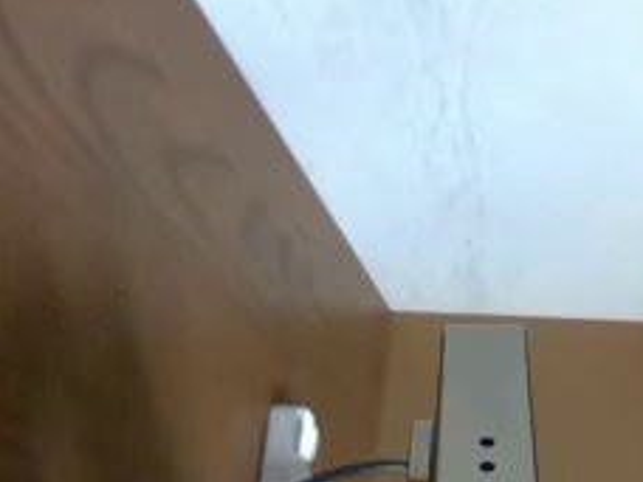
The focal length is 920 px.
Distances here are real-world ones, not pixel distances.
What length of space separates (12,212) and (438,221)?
54.6 cm

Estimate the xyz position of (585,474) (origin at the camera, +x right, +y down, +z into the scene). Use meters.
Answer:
(0.328, 0.292, 1.092)

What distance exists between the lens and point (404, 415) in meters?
1.20

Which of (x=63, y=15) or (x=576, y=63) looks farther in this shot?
(x=576, y=63)

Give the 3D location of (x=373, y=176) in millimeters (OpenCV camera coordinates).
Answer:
(50, -58, 841)

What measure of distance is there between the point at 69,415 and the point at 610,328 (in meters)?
0.84

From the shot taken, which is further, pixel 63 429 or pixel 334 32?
pixel 334 32

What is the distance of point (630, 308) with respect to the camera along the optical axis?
1118 mm

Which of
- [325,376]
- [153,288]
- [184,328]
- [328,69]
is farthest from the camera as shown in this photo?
[325,376]

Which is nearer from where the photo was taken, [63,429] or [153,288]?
[63,429]

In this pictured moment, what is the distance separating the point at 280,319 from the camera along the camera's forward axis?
801 millimetres

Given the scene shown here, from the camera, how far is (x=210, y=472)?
665mm

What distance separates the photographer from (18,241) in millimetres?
442

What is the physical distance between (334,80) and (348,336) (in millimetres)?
409

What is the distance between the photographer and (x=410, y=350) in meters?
1.23

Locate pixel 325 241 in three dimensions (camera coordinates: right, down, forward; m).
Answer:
(0.008, 0.001, 0.930)

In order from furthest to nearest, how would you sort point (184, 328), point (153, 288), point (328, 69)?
1. point (328, 69)
2. point (184, 328)
3. point (153, 288)

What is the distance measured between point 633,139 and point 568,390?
1.715ft

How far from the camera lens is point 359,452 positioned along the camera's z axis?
1.12 metres

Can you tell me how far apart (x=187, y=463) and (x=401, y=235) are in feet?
1.37

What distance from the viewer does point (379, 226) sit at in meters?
0.96

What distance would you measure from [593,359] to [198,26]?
73.8cm

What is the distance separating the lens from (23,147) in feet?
1.47
